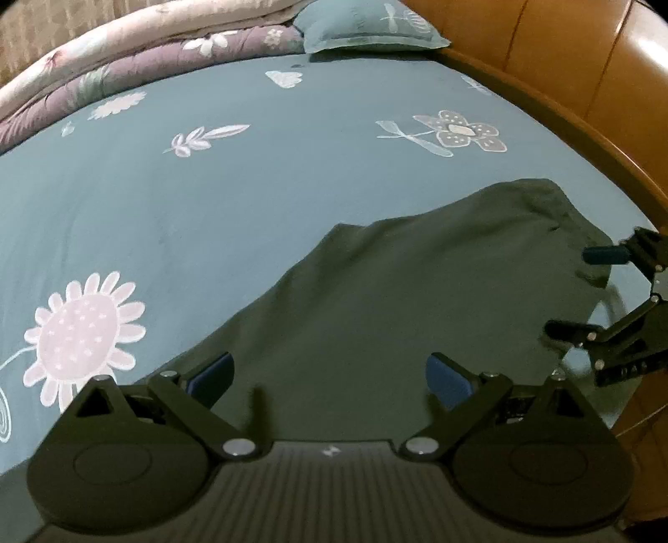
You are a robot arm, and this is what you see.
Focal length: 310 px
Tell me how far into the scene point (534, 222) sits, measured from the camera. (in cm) The camera is 29.5 centimeters from point (534, 222).
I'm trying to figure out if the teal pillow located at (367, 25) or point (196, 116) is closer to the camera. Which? That would be point (196, 116).
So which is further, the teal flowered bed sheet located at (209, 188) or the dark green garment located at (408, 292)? That's the teal flowered bed sheet.
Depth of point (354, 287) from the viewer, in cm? About 23.1 centimeters.
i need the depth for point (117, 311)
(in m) It's about 0.218 meters away.
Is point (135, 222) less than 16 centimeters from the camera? nope
